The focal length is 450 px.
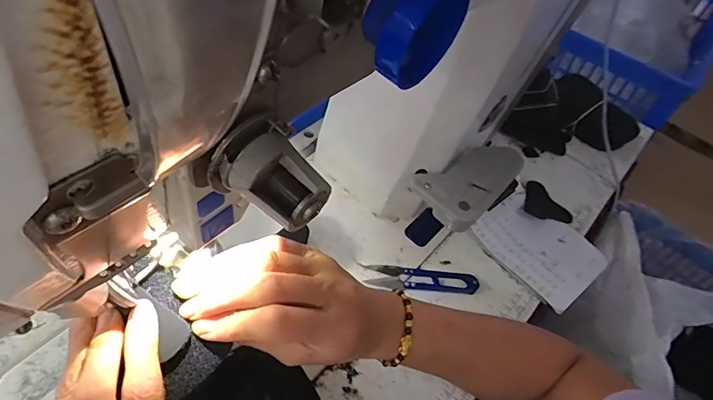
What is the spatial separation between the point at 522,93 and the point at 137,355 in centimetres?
50.6

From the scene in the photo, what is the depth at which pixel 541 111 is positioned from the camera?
57.0cm

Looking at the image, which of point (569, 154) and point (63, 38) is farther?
point (569, 154)

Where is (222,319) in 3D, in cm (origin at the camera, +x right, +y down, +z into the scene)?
(-6.6, 5.8, 22.0)

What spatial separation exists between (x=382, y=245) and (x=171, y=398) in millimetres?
288

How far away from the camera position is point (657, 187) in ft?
4.479

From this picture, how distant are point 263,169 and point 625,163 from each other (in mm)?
571

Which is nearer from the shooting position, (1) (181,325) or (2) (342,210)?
(1) (181,325)

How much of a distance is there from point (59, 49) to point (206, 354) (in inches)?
6.95

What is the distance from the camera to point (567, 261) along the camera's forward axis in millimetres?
476

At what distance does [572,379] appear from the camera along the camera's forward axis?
1.156 ft

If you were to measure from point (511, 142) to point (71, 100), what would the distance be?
0.560 metres

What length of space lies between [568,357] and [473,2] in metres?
0.284

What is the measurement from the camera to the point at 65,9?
0.079m

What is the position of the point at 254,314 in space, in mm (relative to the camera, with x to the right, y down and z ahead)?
(-48, 54, 212)

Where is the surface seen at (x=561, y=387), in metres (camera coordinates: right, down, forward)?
(0.163, 0.149, 0.355)

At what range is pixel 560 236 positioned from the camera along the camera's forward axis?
0.498 metres

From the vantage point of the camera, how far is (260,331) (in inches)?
8.27

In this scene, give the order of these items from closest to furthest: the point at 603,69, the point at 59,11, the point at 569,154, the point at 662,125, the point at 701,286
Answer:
the point at 59,11, the point at 569,154, the point at 701,286, the point at 603,69, the point at 662,125

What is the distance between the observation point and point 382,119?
0.411 m

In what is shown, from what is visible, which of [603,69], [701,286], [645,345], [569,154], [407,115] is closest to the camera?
[407,115]

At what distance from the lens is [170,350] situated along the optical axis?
0.217 meters

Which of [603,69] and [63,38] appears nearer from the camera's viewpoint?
[63,38]
